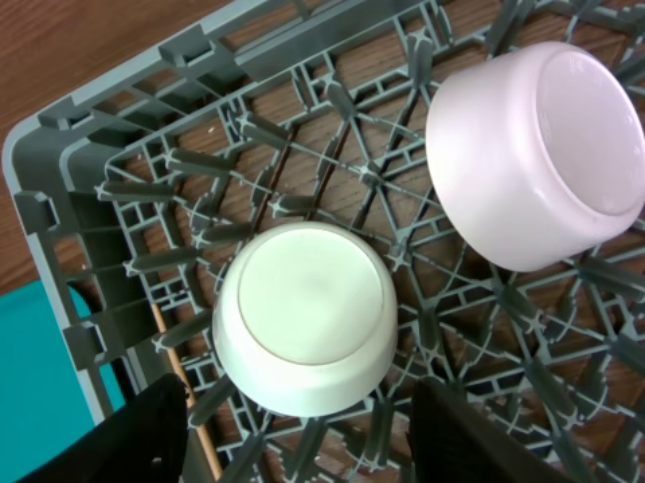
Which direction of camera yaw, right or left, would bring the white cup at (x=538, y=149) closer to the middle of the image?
right
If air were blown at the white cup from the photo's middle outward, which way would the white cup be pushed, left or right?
right
